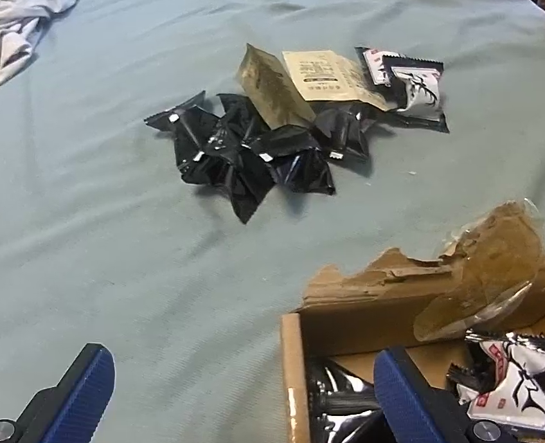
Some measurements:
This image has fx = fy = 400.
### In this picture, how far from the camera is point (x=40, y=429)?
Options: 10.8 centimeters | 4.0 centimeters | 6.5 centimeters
6.5 centimeters

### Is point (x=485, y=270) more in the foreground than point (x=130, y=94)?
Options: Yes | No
Yes

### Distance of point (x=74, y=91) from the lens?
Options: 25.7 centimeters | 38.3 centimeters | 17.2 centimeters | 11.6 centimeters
38.3 centimeters

